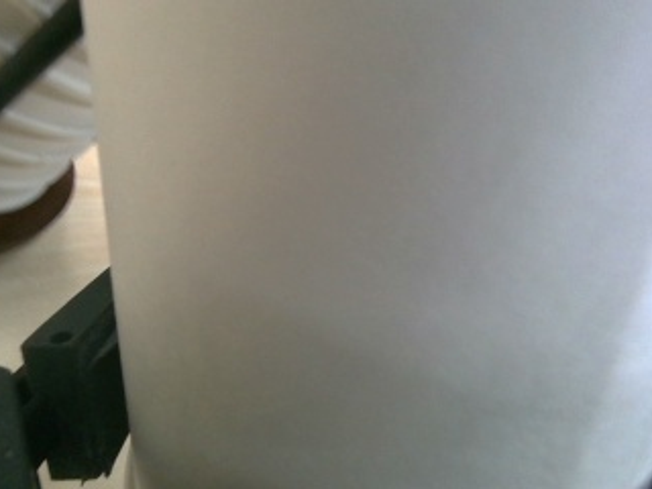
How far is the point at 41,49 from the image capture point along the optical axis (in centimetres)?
8.4

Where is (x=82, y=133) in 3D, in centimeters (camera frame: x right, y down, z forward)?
(-6.9, -3.2, 12.3)

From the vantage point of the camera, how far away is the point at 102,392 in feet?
0.237

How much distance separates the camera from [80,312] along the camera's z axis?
0.076 meters

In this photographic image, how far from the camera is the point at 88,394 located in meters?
0.069

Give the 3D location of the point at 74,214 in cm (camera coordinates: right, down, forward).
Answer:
(-10.4, -1.2, 17.7)

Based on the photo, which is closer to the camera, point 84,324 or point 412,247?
point 412,247

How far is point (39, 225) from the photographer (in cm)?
14.6

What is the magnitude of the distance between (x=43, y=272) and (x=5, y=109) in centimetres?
7.5

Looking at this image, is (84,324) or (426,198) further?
(84,324)

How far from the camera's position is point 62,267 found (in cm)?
15.8

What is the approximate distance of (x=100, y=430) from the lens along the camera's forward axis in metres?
0.073

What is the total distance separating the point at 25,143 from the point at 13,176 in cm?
1.6

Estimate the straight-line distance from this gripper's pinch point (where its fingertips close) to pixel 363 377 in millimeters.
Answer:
58

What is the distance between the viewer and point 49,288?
0.149 meters

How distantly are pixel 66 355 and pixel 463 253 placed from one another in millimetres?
61

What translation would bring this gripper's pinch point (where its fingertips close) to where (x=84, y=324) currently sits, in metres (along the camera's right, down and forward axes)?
(-0.045, 0.006, -0.041)

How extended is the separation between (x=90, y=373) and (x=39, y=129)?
0.073 meters

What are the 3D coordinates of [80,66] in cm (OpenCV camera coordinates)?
(-5.7, -4.1, 10.0)

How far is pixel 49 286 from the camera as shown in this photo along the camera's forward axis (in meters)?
0.149
